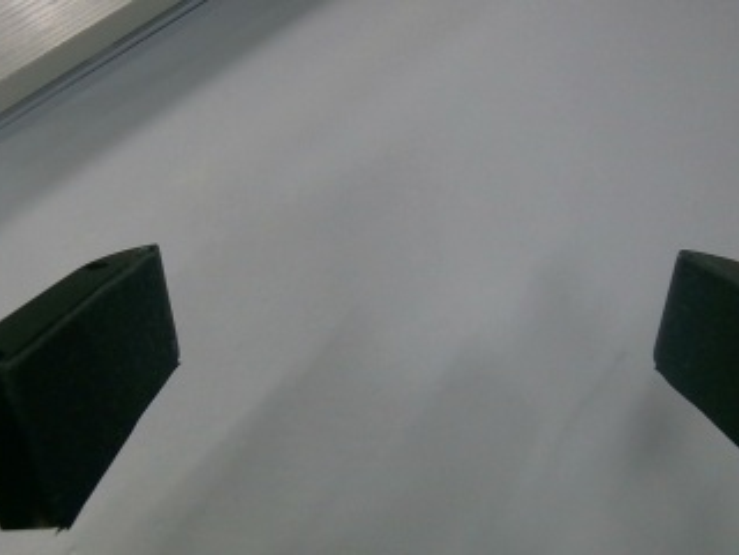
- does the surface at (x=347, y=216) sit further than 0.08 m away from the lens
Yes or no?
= yes
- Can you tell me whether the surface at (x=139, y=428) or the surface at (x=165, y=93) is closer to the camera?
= surface at (x=139, y=428)
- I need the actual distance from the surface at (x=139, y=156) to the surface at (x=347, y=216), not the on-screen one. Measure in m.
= 0.077
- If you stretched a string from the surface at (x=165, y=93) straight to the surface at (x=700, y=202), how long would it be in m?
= 0.184
